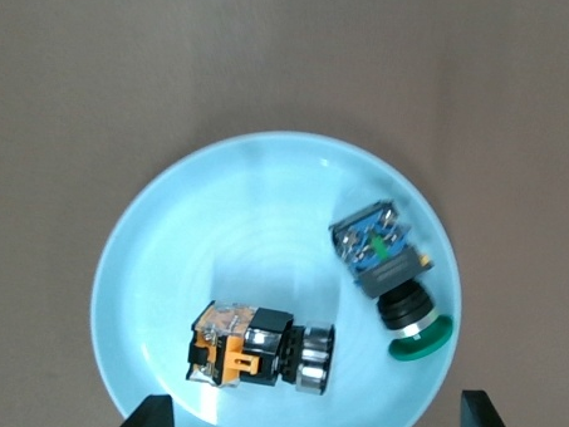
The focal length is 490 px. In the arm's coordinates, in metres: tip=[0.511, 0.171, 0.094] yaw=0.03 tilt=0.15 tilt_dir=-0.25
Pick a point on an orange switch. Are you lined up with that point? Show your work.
Orange switch: at (259, 347)
Spot straight below the gripper: (307, 331)
Offset right in the picture ≈ -0.023 m
Offset up in the picture ≈ -0.004 m
Picture right, in the arm's axes = (cos(yaw), sin(yaw)) = (cos(0.03), sin(0.03)) = (1.000, 0.030)
Picture up, in the arm's axes = (-sin(yaw), cos(yaw)) = (-0.030, 1.000)
Move = offset right × picture right + offset up × picture up = -0.023 × (1.000, 0.030) + (-0.004) × (-0.030, 1.000) = (-0.023, -0.005) m
Goal = tip + move = (0.511, 0.171) + (-0.023, -0.005) = (0.488, 0.166) m
Length of the move = √((-0.023)² + (-0.005)²) = 0.024 m
Lined up (within 0.02 m)? 0.024 ≥ 0.02, so no
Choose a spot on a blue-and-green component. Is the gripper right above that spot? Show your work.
Blue-and-green component: at (384, 265)
Spot straight below the gripper: (307, 331)
Offset right in the picture ≈ 0.039 m
Offset up in the picture ≈ 0.029 m
Picture right, in the arm's axes = (cos(yaw), sin(yaw)) = (cos(0.03), sin(0.03)) = (1.000, 0.030)
Picture up, in the arm's axes = (-sin(yaw), cos(yaw)) = (-0.030, 1.000)
Move = offset right × picture right + offset up × picture up = 0.039 × (1.000, 0.030) + 0.029 × (-0.030, 1.000) = (0.038, 0.030) m
Goal = tip + move = (0.511, 0.171) + (0.038, 0.030) = (0.549, 0.201) m
Length of the move = √(0.038² + 0.030²) = 0.048 m
Lined up (within 0.02 m)? 0.048 ≥ 0.02, so no
